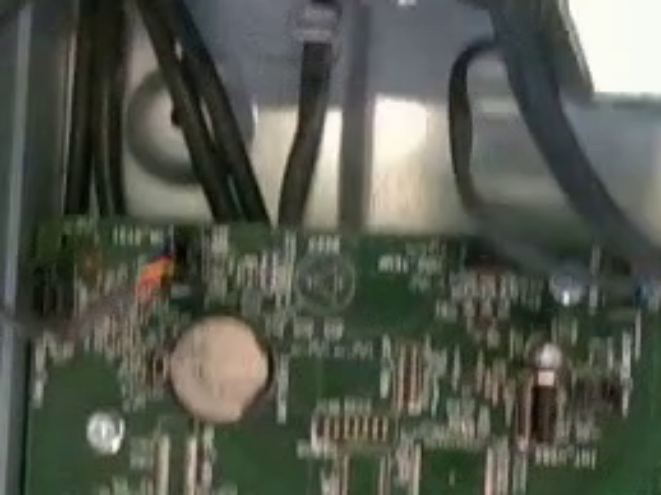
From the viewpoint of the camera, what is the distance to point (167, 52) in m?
0.23

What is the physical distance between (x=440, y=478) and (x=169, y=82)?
102mm

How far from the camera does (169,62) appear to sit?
22.5 centimetres

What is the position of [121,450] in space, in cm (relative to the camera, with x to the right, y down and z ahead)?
(-4.3, 4.2, 21.0)

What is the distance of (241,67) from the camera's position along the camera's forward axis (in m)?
0.23

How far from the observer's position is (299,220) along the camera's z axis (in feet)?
0.73

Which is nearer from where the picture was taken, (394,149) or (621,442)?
(621,442)

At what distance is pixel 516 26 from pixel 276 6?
103 mm

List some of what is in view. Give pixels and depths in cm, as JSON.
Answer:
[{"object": "green motherboard", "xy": [453, 465], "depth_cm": 20.5}]

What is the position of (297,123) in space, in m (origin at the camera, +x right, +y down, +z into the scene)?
(-0.007, -0.027, 0.232)

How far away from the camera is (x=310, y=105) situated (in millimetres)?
230

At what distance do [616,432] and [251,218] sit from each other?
0.09m

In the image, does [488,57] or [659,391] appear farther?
[488,57]

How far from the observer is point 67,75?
23.5 centimetres

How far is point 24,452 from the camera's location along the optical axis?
213 millimetres

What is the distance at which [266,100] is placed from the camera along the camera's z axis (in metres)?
0.23

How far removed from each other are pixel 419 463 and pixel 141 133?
9.6cm

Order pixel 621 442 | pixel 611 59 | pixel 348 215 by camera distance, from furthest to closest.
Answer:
pixel 348 215, pixel 621 442, pixel 611 59
